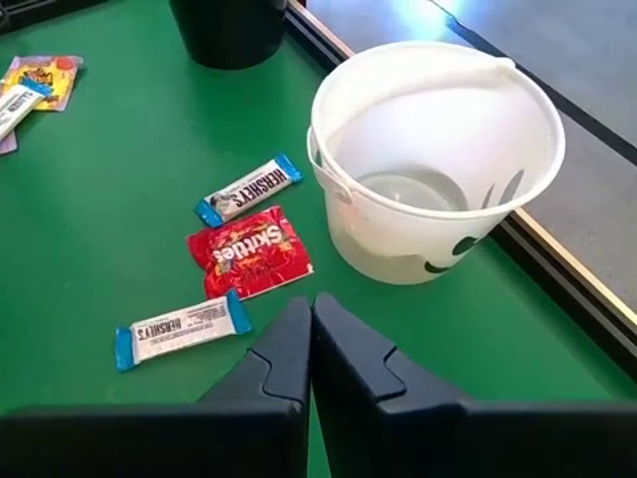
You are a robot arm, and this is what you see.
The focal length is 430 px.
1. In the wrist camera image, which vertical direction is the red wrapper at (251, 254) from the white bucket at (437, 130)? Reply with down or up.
Down.
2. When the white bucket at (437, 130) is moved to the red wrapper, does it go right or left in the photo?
Left.
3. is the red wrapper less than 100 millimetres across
Yes.
